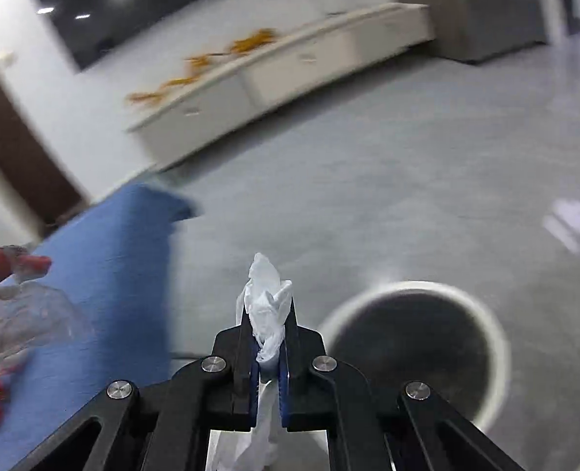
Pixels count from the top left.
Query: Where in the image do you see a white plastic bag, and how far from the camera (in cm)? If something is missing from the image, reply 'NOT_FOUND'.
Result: (265, 295), 10.4 cm
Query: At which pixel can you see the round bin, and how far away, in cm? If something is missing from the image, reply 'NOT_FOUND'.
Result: (414, 335), 42.2 cm
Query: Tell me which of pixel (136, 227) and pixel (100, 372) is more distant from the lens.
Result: Pixel (136, 227)
